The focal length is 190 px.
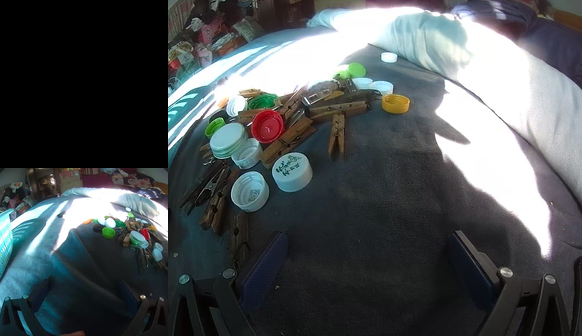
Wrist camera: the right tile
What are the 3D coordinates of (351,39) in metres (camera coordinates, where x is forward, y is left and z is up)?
(0.466, 0.066, 0.390)

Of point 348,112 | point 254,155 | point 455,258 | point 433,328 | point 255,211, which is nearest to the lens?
point 433,328

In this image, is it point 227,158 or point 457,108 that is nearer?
point 227,158

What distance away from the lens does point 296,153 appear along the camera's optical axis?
0.13m

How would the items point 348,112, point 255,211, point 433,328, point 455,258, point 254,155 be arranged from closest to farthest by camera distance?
1. point 433,328
2. point 455,258
3. point 255,211
4. point 254,155
5. point 348,112

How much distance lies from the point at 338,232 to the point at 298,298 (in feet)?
0.15

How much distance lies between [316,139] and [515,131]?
0.766 ft

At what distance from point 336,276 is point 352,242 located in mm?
22

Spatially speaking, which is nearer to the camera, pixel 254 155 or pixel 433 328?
pixel 433 328

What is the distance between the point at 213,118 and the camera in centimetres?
18.0

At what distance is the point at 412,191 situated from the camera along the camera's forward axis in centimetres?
12.7

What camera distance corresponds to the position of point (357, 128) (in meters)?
0.17

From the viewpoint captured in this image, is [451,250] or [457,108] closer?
[451,250]

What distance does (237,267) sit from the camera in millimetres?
80

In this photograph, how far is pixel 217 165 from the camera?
0.13 metres

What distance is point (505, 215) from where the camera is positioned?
11.1 cm

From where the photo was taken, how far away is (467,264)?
0.248 ft

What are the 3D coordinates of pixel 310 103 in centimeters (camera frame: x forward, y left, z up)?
(17.4, 6.5, 6.7)

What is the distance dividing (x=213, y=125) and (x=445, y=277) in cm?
28.0

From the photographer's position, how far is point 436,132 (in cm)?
17.4

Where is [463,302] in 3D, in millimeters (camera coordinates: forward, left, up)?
(75, -50, -72)

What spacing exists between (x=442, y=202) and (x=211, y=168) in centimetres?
20.5

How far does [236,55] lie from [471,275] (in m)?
0.98
